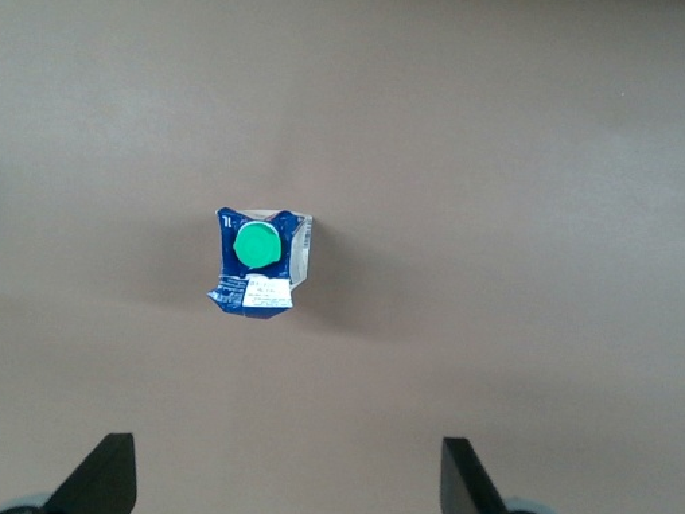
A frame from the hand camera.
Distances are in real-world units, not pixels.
Length of the straight line joining pixel (473, 45) and pixel (0, 323)? Roughly is fine. Answer: roughly 61 cm
What is the distance between the camera and pixel (0, 323)? Roughly is fine. Answer: roughly 57 cm
From the camera, how far is pixel (514, 324)? Roughly is fine. Answer: roughly 58 cm
